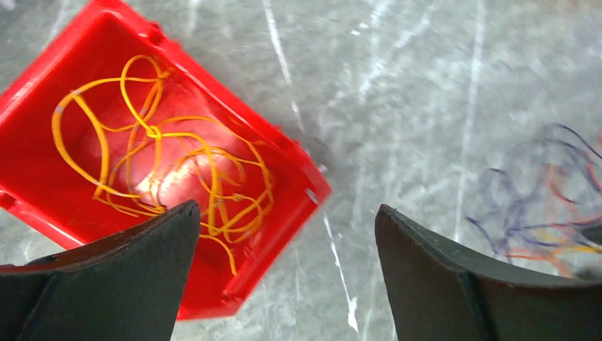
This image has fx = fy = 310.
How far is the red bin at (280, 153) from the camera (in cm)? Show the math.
Actual span ≈ 18.0 cm
Edges: (24, 72), (269, 266)
Span in the image = √((269 - 24)² + (266 - 72)²) = 313 px
Depth = focal length × actual span / span in the image = 310 × 18.0 / 313 = 17.8 cm
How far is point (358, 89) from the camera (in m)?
0.269
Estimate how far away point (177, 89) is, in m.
0.234
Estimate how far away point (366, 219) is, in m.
0.275
